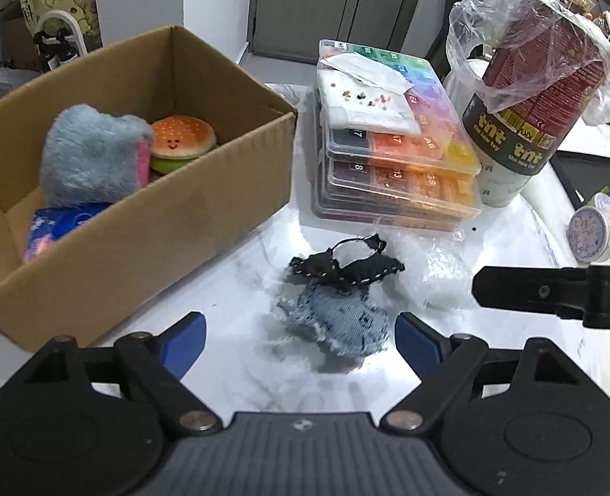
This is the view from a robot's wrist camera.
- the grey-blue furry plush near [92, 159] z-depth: 175 mm
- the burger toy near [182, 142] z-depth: 238 mm
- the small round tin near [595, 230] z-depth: 608 mm
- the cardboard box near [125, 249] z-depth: 151 mm
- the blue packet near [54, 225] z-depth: 192 mm
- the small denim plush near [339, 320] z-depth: 208 mm
